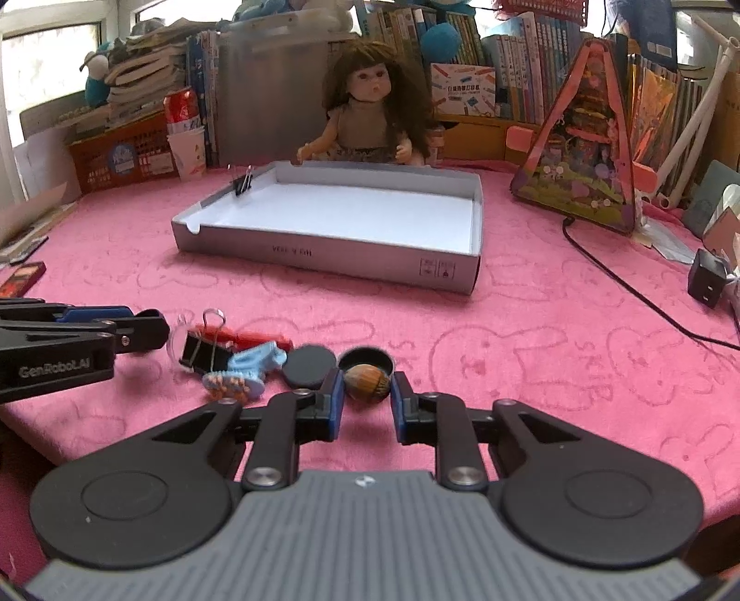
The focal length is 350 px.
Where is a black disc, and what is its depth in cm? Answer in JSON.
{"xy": [309, 365], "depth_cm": 20.0}
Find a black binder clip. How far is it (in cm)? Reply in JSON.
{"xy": [203, 351], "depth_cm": 19.5}
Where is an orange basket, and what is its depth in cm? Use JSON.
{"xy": [125, 156], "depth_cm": 60.7}
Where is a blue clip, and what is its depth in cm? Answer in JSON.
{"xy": [256, 359], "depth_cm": 19.6}
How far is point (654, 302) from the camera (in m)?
0.247
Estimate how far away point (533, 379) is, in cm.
19.1
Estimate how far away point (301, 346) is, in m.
0.212
